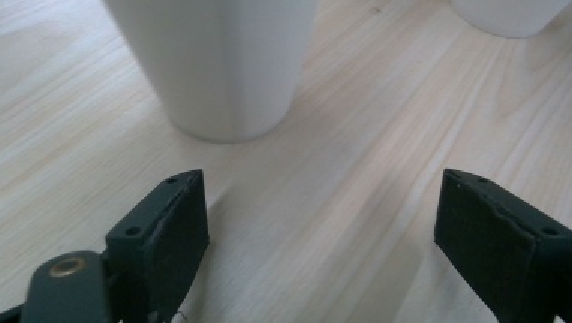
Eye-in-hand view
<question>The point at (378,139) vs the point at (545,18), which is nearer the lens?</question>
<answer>the point at (378,139)</answer>
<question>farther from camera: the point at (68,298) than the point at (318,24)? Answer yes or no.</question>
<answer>no</answer>
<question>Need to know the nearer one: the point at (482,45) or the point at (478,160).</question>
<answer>the point at (478,160)</answer>
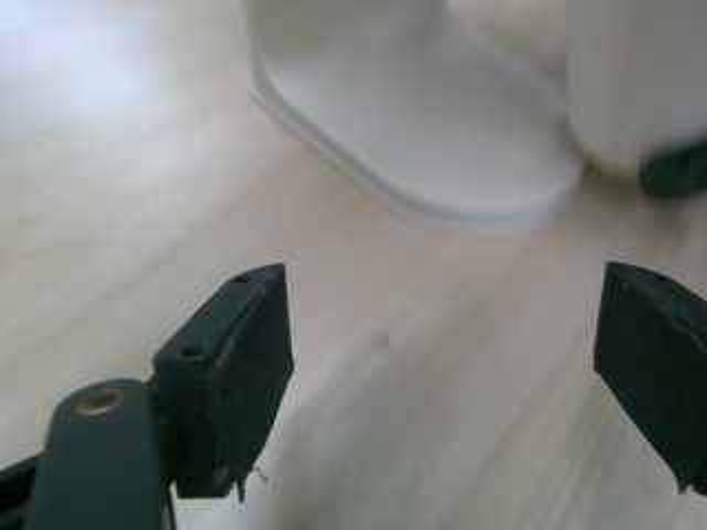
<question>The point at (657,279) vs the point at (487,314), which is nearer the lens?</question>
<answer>the point at (657,279)</answer>
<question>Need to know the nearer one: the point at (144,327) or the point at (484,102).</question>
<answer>the point at (144,327)</answer>
